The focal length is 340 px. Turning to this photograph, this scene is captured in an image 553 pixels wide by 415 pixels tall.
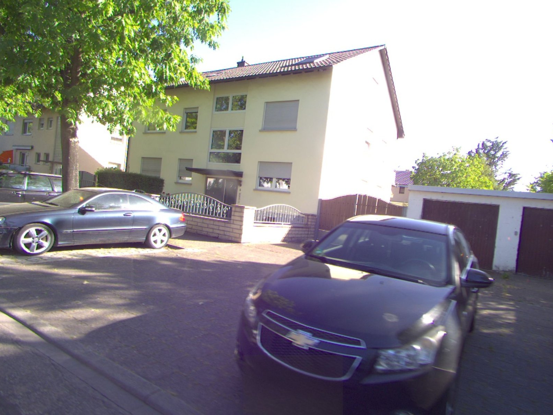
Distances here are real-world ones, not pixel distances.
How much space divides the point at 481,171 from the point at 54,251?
51.6 meters

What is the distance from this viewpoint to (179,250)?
8676 mm

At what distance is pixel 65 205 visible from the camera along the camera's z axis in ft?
25.1

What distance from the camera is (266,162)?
16.5 metres

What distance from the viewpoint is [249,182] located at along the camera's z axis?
17006mm

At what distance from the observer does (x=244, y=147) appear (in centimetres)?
1731

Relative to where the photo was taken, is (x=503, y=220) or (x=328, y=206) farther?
(x=328, y=206)

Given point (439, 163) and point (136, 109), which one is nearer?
point (136, 109)

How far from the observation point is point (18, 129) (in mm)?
31834

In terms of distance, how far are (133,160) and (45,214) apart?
53.4 ft

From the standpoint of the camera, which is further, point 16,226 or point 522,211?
point 522,211

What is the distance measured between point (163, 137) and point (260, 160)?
747 cm

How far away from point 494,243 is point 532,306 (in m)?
5.35

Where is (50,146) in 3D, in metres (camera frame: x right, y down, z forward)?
(-17.97, -4.67, 28.59)

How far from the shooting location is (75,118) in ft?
33.1

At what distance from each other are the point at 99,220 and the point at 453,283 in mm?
7393

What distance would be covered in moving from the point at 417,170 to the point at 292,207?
116ft

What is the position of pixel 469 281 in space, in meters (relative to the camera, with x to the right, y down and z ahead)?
(1.73, 0.64, 2.94)

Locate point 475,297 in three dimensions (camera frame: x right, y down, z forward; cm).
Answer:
(205, 89, 336)

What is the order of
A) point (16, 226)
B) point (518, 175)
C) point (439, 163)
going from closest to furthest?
point (16, 226) → point (439, 163) → point (518, 175)

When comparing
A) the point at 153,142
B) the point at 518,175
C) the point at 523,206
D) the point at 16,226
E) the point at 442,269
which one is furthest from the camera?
the point at 518,175

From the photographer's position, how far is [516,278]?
9930 millimetres

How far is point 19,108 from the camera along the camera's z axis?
1731 cm
